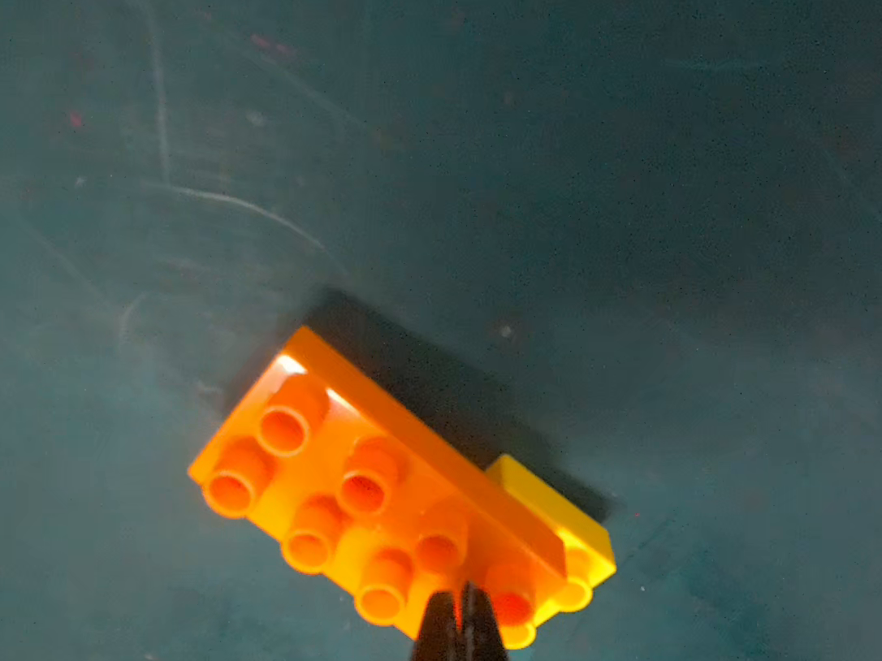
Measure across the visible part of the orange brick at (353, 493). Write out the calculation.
Real size ≈ 6.4 cm
Edges: (240, 402), (533, 640)
Size in the image = sqrt((533 - 240)^2 + (640 - 402)^2) = 377 px
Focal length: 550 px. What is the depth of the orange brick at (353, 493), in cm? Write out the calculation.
Distance = focal length * real size / size in the image = 550 * 6.4 / 377 = 9.3 cm
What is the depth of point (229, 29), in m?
0.079
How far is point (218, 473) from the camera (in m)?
0.089
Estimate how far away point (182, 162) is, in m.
0.087
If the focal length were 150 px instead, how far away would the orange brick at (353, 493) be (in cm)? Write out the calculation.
Distance = focal length * real size / size in the image = 150 * 6.4 / 377 = 2.5 cm
